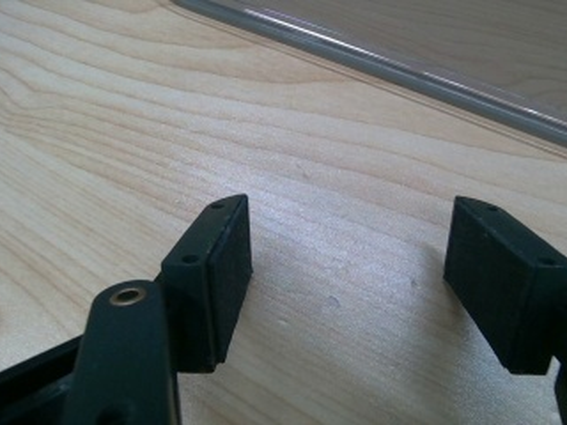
**Question:** What is the depth value of point x=185, y=20?
**Answer:** Roughly 168 mm

**Question:** What is the depth value of point x=78, y=41?
**Answer:** Roughly 165 mm

**Question:** What is the depth value of point x=449, y=291?
**Answer:** Roughly 103 mm

**Question:** What is the depth value of point x=100, y=39?
**Answer:** Roughly 164 mm

